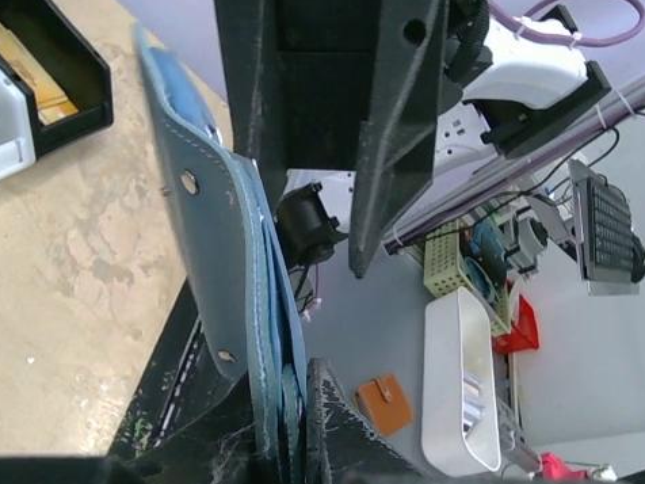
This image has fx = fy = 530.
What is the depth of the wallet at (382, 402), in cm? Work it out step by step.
Physical size: about 8.3 cm
Opposite edges: (370, 380), (398, 429)
Apparent size = sqrt((398 - 370)^2 + (429 - 380)^2) = 56 px
Depth = focal length * physical size / apparent size = 530 * 8.3 / 56 = 78.6 cm
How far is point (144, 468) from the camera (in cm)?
7.1
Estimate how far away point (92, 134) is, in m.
0.608
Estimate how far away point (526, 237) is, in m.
1.525
